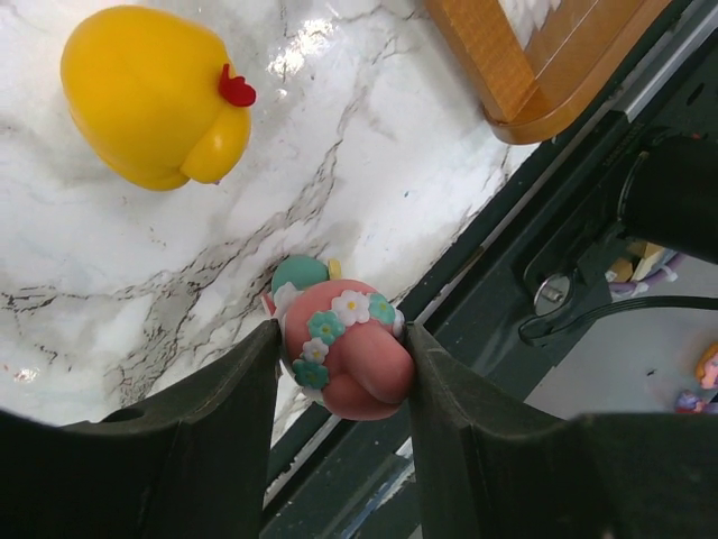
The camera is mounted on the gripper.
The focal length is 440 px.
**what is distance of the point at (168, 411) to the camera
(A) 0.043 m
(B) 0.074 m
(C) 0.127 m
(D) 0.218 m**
B

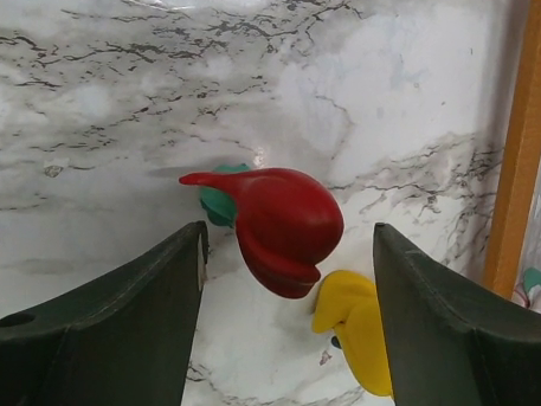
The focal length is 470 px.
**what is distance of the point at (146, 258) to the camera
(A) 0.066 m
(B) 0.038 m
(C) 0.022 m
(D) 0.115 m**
D

